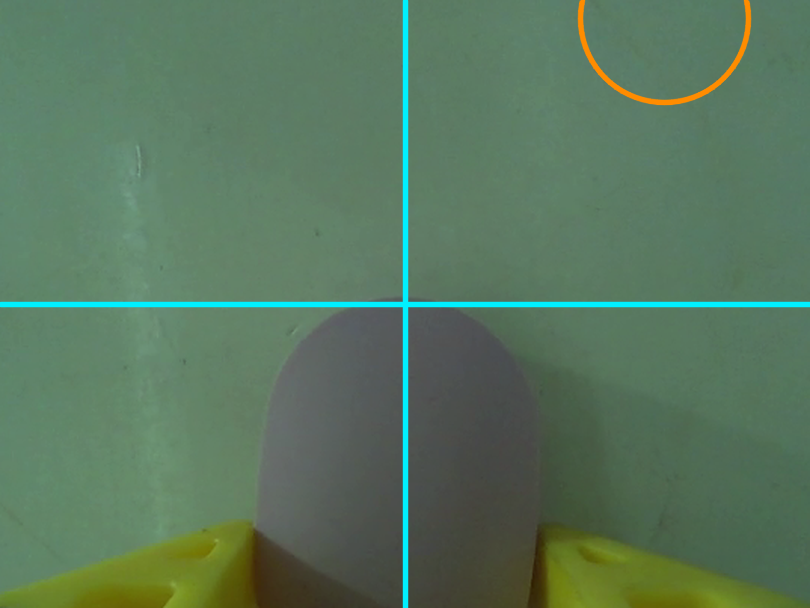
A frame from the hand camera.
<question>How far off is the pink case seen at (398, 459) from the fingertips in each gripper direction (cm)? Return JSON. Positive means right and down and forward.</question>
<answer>{"right_cm": 0.0, "down_cm": -1.9, "forward_cm": -0.2}</answer>
